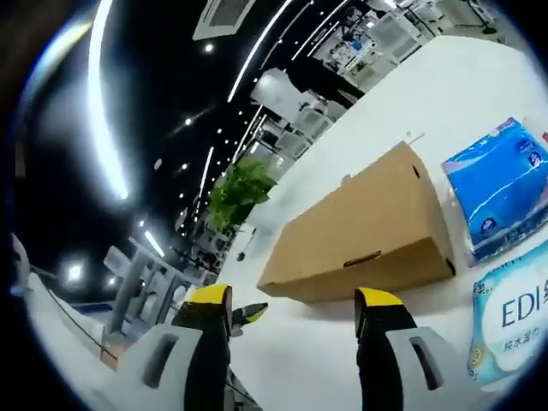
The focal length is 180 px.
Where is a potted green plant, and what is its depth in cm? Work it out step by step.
Position in the image: (246, 186)
Endpoints: (223, 181), (251, 209)
Apparent size = √((251 - 223)² + (209 - 181)²) = 40 px
Physical size ≈ 17.3 cm
Distance from the camera = focal length · physical size / apparent size = 180 · 17.3 / 40 = 77.8 cm
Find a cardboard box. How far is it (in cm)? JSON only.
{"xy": [375, 235], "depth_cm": 14.2}
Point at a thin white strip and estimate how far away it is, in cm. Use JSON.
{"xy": [242, 72], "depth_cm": 315.9}
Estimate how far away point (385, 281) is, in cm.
15.6
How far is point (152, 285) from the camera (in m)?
1.852
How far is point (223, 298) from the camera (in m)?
0.089
